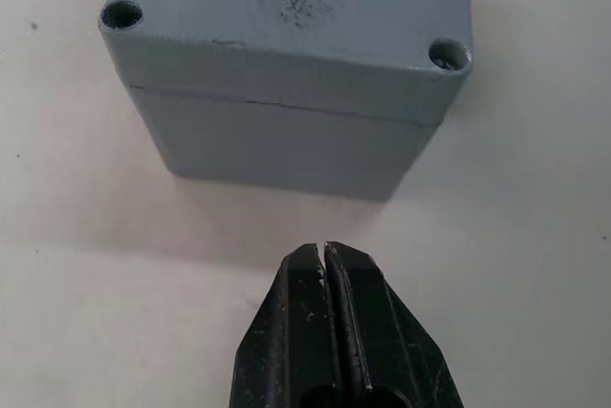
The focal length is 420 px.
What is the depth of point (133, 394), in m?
0.108
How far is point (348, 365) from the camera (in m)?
0.062
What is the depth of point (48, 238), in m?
0.121
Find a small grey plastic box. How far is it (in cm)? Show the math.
Position in the image: (294, 77)
Opposite edges: (123, 82), (462, 82)
Apparent span = 462 − 123 = 339 px
Physical span ≈ 7.1 cm
Distance = focal length × physical span / apparent span = 420 × 7.1 / 339 = 8.8 cm
